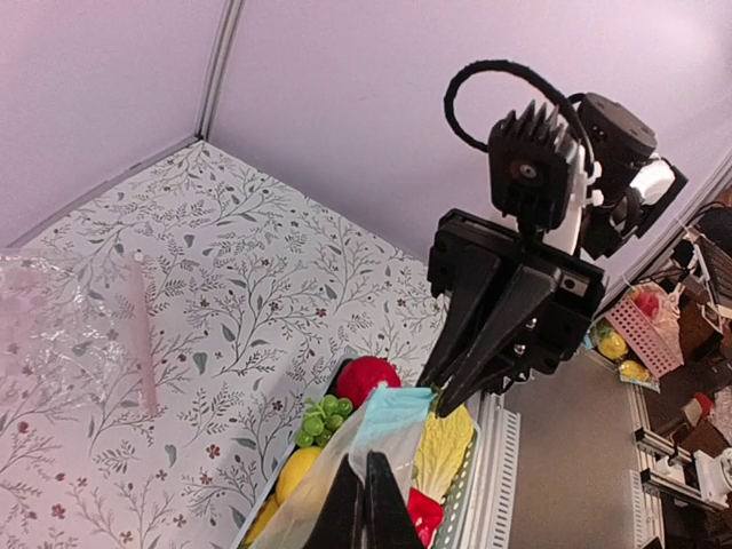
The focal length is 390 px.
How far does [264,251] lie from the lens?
65.4 cm

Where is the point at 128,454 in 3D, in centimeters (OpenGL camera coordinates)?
(-25.8, -20.5, -34.5)

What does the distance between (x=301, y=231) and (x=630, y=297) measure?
2.485 ft

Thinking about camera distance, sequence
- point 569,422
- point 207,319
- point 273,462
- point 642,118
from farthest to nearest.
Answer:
point 569,422 > point 642,118 > point 207,319 > point 273,462

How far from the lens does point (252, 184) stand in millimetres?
768

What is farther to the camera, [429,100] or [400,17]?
[429,100]

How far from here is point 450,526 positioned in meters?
0.364

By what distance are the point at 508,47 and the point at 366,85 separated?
0.281m

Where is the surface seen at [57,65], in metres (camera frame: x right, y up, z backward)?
(-0.426, 0.285, -0.379)

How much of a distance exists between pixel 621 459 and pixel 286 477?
28.23 inches

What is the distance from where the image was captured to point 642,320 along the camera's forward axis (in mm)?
764

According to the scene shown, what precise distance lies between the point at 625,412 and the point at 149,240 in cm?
105.1

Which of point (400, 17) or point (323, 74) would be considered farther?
point (323, 74)

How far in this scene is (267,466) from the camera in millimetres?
408

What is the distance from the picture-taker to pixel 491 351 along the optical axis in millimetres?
165

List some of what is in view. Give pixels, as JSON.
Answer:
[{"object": "teal zipper", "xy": [398, 410]}]

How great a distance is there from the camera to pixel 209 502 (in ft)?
1.151

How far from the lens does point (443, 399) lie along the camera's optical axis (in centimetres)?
16.2
